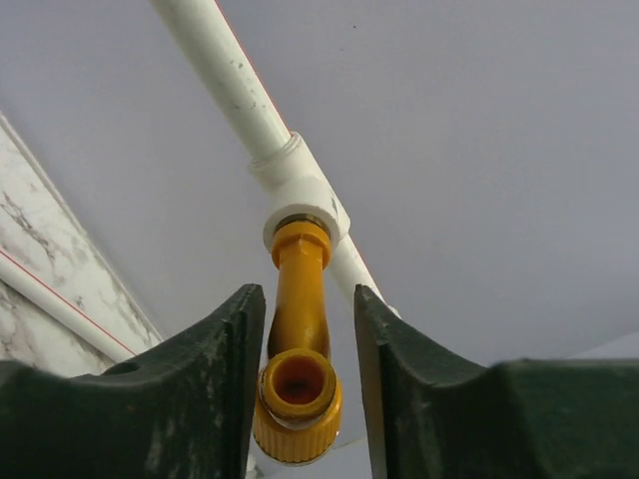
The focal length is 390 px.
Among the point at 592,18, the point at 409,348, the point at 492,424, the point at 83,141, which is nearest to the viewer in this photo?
the point at 492,424

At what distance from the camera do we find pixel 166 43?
518 mm

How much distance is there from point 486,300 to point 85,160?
25.63 inches

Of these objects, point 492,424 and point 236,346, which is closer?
point 492,424

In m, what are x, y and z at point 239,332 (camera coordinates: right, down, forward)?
(-0.022, 0.024, 0.105)

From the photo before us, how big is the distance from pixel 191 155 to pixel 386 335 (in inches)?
21.15

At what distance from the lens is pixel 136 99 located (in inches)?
21.33

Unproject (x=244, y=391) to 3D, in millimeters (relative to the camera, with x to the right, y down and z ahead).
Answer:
(-22, 42, 110)

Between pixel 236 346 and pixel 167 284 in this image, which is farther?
pixel 167 284

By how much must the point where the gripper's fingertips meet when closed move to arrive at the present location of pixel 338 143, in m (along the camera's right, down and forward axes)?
(0.029, -0.159, 0.403)

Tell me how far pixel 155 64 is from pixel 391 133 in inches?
13.25

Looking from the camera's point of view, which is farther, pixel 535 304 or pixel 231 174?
pixel 535 304

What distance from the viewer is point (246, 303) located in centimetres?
11.8

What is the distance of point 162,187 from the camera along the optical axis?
0.580m

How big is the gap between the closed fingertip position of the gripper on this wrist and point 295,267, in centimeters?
1.4

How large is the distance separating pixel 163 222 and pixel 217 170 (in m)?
0.120

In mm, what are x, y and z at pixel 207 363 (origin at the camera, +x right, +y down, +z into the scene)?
(-23, 24, 78)

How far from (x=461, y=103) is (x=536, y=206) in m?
0.190

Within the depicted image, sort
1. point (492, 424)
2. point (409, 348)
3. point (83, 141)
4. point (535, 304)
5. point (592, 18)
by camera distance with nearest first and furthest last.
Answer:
point (492, 424), point (409, 348), point (592, 18), point (83, 141), point (535, 304)

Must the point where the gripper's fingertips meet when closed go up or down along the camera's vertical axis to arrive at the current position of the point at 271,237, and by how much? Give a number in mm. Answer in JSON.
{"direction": "up", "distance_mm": 22}

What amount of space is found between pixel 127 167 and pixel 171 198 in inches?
2.99

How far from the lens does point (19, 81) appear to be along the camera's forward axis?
0.536m

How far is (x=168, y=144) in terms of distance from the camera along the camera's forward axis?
1.838 ft

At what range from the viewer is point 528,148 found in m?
0.543

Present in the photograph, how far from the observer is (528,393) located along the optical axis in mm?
32

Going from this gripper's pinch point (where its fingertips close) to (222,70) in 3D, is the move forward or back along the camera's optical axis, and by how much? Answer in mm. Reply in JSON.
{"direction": "forward", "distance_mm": 20}

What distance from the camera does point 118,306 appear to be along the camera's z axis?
594mm
